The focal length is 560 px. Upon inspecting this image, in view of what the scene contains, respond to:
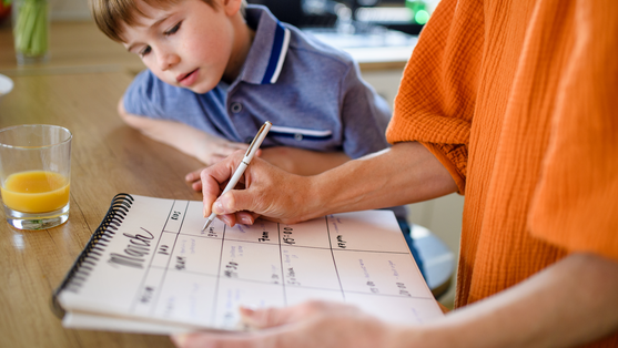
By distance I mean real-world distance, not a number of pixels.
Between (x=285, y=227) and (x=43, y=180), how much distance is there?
31cm

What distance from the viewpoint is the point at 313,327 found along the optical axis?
447 millimetres

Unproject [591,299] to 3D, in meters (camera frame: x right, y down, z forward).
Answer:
(0.22, 0.10, 0.45)

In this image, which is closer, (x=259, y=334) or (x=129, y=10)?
(x=259, y=334)

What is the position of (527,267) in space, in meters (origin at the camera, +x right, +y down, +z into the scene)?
(0.23, 0.10, 0.58)

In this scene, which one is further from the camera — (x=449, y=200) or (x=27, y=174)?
(x=449, y=200)

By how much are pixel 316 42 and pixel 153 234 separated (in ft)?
2.14

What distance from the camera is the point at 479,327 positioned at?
0.44m

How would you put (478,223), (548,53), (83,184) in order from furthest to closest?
(83,184) → (478,223) → (548,53)

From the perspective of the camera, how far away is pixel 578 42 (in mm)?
462

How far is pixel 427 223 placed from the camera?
86.5 inches

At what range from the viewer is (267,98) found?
1.10 m

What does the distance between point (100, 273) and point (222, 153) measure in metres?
0.51

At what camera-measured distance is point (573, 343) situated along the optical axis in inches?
17.9

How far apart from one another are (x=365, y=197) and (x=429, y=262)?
584mm

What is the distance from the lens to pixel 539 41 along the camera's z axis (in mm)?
528

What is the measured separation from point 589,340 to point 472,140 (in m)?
0.29

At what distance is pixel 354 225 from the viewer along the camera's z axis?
76 cm

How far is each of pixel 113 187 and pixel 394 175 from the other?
1.39 feet

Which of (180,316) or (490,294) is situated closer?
(180,316)

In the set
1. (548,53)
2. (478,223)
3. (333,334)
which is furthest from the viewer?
(478,223)

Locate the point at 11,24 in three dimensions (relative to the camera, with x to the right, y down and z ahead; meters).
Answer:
(-1.02, -0.51, 1.91)

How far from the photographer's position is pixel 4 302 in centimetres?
56
